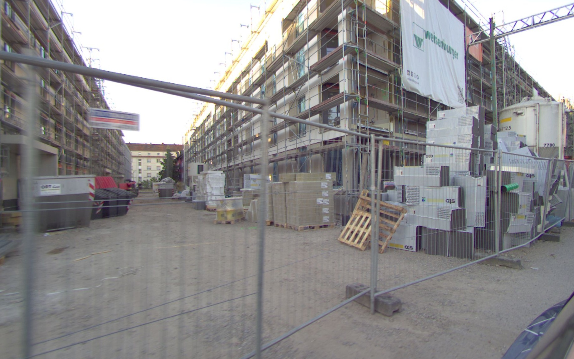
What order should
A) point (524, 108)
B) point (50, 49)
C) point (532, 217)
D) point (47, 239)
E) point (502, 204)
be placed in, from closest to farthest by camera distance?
point (50, 49), point (502, 204), point (532, 217), point (47, 239), point (524, 108)

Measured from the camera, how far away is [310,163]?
17.6m

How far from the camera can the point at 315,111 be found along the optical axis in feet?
52.4

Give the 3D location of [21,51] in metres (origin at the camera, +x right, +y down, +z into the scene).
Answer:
(-1.04, -0.49, 1.21)

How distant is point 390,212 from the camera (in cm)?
667

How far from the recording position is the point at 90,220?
500 inches

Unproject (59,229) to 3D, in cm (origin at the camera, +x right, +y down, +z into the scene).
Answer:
(-776, 164, 1055)

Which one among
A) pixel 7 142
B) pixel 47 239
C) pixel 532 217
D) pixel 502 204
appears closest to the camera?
pixel 502 204

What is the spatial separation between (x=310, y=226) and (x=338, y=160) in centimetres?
855

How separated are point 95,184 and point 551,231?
13.8m

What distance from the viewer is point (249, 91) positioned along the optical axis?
1655 millimetres

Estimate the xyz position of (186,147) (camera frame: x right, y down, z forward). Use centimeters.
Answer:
(-2243, -694, 6902)

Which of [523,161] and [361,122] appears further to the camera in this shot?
[361,122]

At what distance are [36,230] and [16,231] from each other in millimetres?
1269

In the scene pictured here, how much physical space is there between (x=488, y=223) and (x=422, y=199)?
132 centimetres

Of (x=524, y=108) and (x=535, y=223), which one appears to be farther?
(x=524, y=108)

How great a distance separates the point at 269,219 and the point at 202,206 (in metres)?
8.04

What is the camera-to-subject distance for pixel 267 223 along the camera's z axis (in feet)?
34.0

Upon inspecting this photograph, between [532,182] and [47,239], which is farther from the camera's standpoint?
[47,239]

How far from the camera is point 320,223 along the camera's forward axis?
8.98 metres

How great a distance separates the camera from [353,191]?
13088 mm

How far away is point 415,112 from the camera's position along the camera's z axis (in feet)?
54.8

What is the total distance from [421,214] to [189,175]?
23.6m
